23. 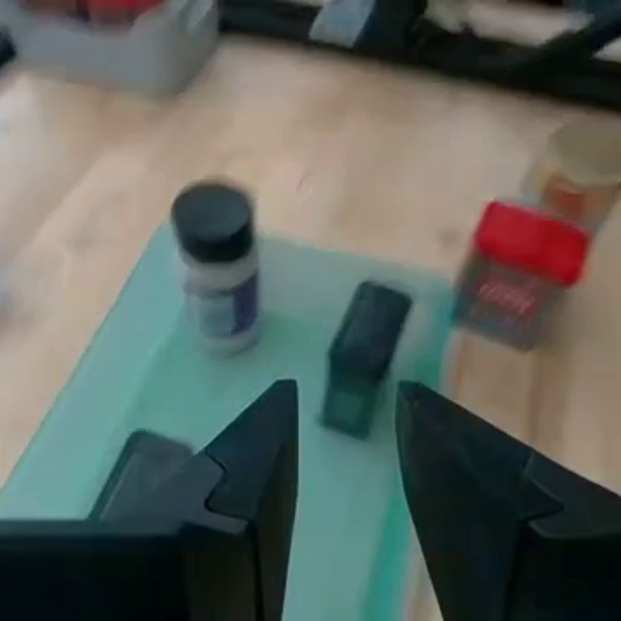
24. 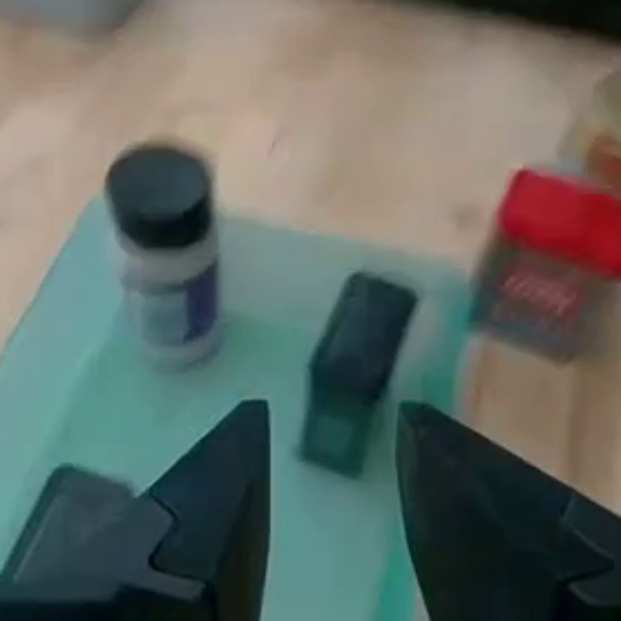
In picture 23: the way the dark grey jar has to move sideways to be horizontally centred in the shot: right.
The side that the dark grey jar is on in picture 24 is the left.
